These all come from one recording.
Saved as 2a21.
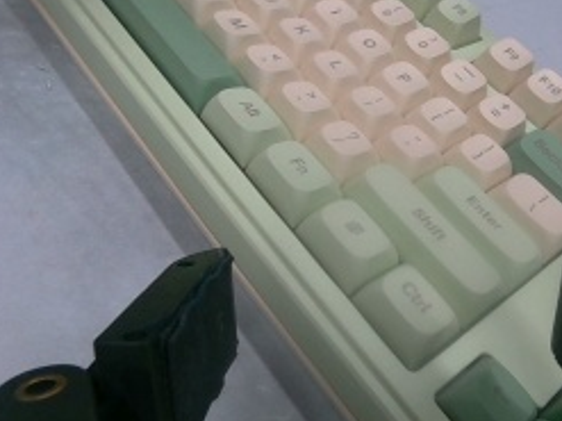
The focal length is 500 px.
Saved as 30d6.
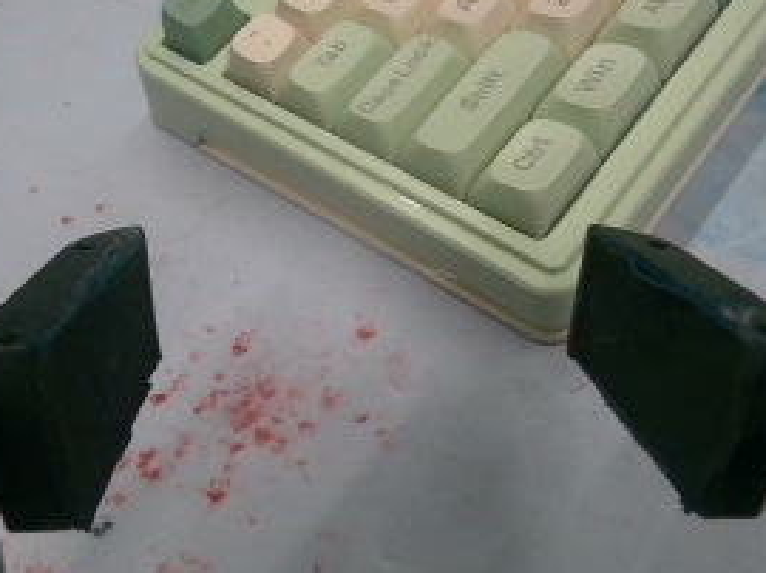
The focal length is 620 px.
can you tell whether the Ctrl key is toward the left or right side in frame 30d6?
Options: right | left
right

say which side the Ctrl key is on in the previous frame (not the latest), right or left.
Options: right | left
right

